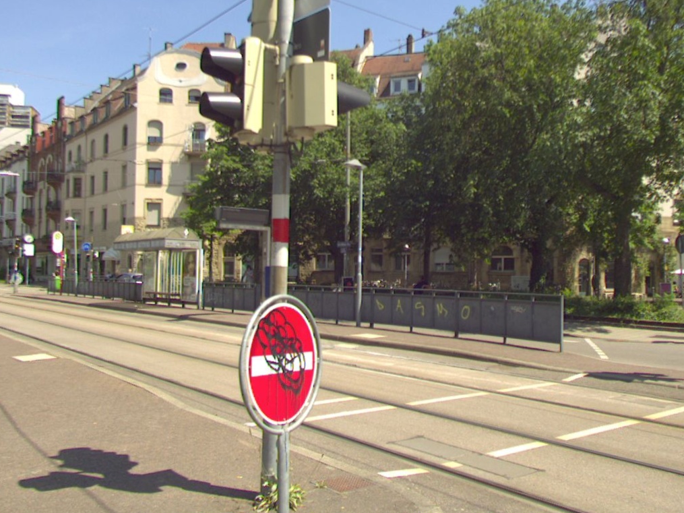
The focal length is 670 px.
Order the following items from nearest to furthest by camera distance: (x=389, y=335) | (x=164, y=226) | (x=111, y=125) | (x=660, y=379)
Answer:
(x=660, y=379), (x=389, y=335), (x=164, y=226), (x=111, y=125)

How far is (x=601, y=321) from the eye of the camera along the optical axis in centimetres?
2108

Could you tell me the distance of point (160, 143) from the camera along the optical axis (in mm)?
58153

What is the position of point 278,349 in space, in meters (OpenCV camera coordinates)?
(-1.48, 2.12, 15.82)

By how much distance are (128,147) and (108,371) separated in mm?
50910

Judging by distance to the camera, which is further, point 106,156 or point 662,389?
point 106,156

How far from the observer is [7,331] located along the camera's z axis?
2114 centimetres

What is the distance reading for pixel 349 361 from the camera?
13561 millimetres

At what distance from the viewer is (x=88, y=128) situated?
70.0 meters

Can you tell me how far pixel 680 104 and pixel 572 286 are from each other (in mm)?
28954

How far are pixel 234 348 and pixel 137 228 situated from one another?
44.1 meters

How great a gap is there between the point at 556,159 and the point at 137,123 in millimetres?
46595

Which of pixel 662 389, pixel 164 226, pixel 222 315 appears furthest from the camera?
pixel 164 226

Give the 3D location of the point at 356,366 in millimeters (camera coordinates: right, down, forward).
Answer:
(291, 2016, 12702)

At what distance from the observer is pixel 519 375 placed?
10.8 m

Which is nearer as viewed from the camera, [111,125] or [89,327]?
[89,327]

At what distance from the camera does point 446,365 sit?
39.4 ft

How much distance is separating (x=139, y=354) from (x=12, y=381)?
529 centimetres

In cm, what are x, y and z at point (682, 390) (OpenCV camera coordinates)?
(477, 183, 932)

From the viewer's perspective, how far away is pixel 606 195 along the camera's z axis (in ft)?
80.9

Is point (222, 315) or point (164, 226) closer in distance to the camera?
point (222, 315)

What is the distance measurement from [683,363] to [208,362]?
9773 millimetres

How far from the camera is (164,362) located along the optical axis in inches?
521
